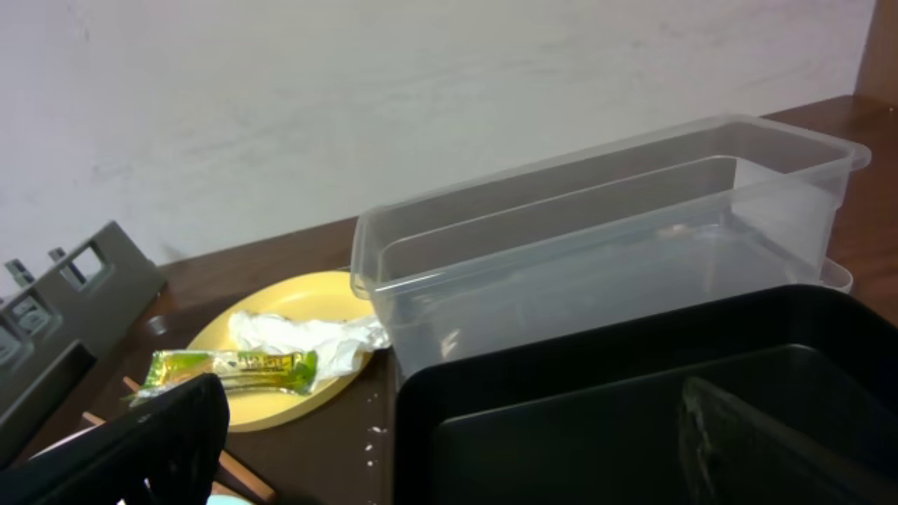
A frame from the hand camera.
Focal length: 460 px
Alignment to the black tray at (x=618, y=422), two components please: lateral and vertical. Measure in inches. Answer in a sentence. Move 4.0 inches right and 5.2 inches down to align with the black tray at (x=618, y=422).
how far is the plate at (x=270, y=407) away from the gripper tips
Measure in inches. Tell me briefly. approx 11.6 inches
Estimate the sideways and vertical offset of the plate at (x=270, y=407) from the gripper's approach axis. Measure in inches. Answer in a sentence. It's 5.3 inches left and 7.1 inches down in the gripper's frame.
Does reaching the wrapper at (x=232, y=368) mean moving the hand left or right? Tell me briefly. Left.
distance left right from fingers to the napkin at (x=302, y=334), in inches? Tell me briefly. Roughly 4.8 inches left.
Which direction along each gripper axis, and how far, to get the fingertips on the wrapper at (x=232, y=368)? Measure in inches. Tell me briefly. Go 6.5 inches left, 6.2 inches down and 8.2 inches forward.
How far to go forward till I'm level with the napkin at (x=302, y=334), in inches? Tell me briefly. Approximately 9.9 inches.
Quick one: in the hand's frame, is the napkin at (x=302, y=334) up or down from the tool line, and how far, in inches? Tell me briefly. It's 6.1 inches down in the gripper's frame.
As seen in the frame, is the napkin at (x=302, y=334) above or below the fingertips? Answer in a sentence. In the frame, the napkin at (x=302, y=334) is above the fingertips.
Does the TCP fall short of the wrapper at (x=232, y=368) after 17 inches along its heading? No.
